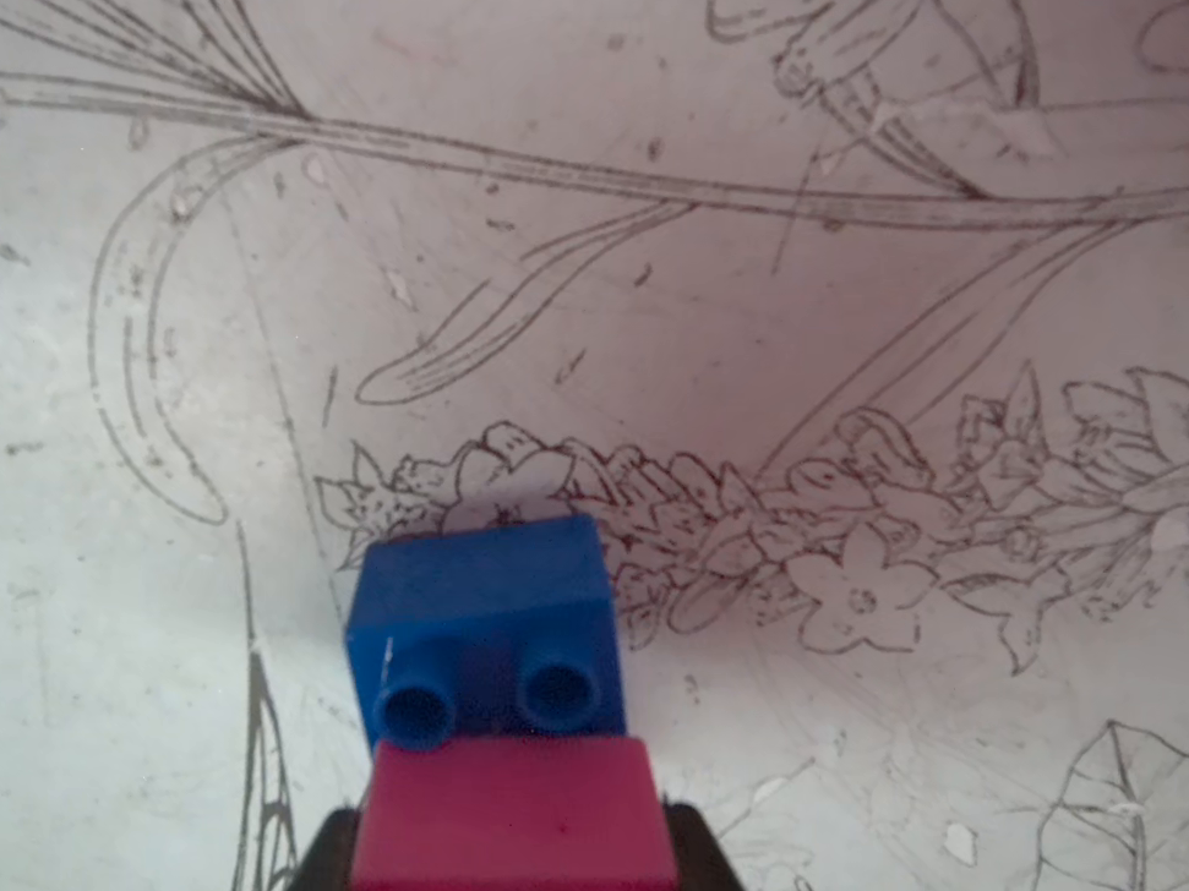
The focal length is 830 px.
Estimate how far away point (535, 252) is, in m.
0.101
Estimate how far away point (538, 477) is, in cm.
11.1
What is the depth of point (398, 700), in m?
0.093
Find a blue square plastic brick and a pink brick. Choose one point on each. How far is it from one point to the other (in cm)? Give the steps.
Blue square plastic brick: at (485, 639), depth: about 9.2 cm
Pink brick: at (510, 864), depth: about 7.8 cm
Gap in the image plane: about 1.6 cm
Depth gap = 9.2 - 7.8 = 1.4 cm
Total distance = sqrt(gap in the image plane^2 + depth gap^2) = sqrt(1.6^2 + 1.4^2) = 2.1 cm
